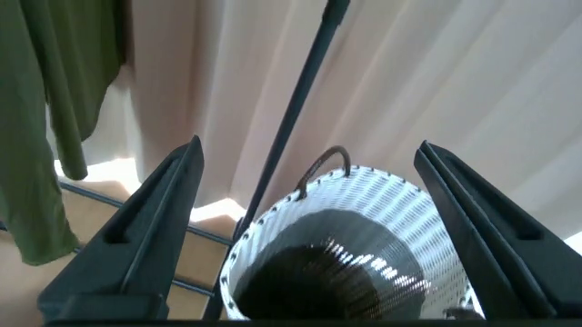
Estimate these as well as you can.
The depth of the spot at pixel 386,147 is 720 millimeters.
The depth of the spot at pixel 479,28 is 537 millimeters.
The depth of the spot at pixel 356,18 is 533 millimeters.
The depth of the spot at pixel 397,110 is 664 millimeters.
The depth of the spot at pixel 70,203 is 818 millimeters.
